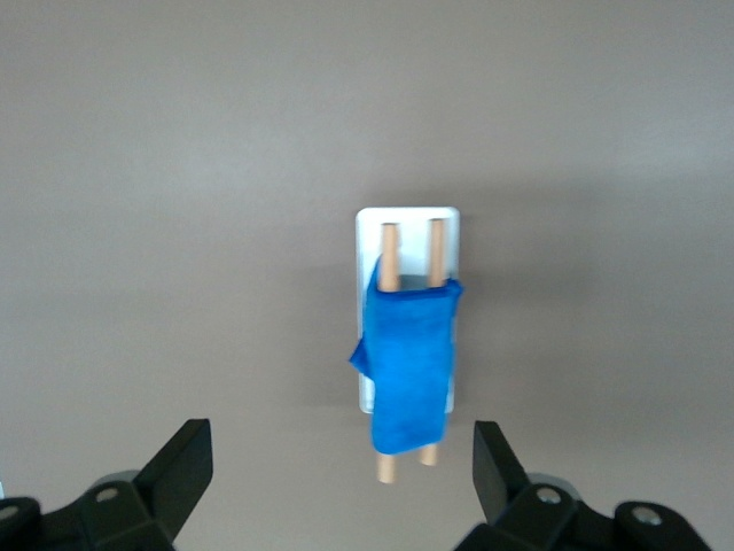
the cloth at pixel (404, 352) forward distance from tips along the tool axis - 21.7 centimetres
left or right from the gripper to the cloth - right
